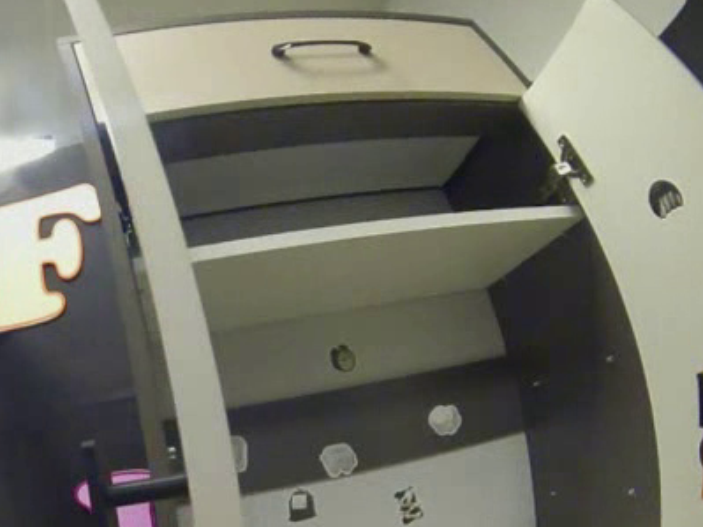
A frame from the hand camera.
Is the point at column 261, row 81 further back in the scene than the point at column 476, row 379? Answer yes or no.
No

What distance is the point at column 370, row 476 from the camera at? I need it in centimetres.
About 70.6cm from the camera.

Is it the point at column 96, row 247 or the point at column 332, row 166 that's farther from the camera?
It would be the point at column 96, row 247.

The point at column 370, row 476 from the point at column 476, row 379, distance? I need it in centimetres.
I get 22.2cm.

